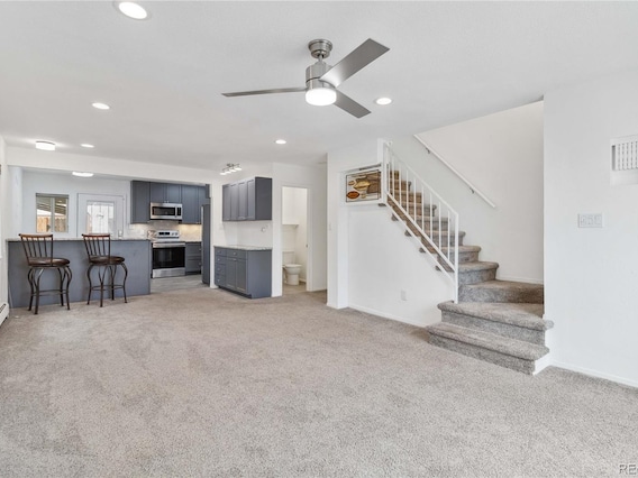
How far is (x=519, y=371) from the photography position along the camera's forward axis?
278cm

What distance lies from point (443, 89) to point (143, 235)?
811 cm

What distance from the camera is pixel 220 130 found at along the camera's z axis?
14.1ft

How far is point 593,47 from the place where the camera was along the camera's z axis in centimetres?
224

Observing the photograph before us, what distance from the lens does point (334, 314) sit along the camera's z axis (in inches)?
189

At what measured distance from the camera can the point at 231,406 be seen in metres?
2.28

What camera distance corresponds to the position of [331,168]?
17.4 feet

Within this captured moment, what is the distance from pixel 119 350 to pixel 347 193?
3.34 metres

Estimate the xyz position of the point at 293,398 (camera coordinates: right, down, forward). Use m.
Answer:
(-0.17, 1.08, 2.38)

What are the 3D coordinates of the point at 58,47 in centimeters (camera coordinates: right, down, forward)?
(-172, -127, 241)

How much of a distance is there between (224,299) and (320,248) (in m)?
2.02

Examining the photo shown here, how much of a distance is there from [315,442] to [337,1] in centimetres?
233

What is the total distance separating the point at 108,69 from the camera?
106 inches

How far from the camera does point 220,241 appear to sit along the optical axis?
7561 millimetres

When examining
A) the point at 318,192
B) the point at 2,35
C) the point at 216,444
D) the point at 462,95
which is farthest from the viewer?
the point at 318,192

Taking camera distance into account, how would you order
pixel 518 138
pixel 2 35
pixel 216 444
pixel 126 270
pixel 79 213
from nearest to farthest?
1. pixel 216 444
2. pixel 2 35
3. pixel 518 138
4. pixel 126 270
5. pixel 79 213

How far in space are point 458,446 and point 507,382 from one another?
103 centimetres

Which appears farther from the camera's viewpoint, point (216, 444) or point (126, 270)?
point (126, 270)

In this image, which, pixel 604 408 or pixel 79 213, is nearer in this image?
pixel 604 408

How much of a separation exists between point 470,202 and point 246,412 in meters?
3.85

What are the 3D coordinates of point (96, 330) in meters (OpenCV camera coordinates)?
(-2.49, 1.02, 4.04)

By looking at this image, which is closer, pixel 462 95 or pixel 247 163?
pixel 462 95

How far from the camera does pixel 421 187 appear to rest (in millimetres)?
5360
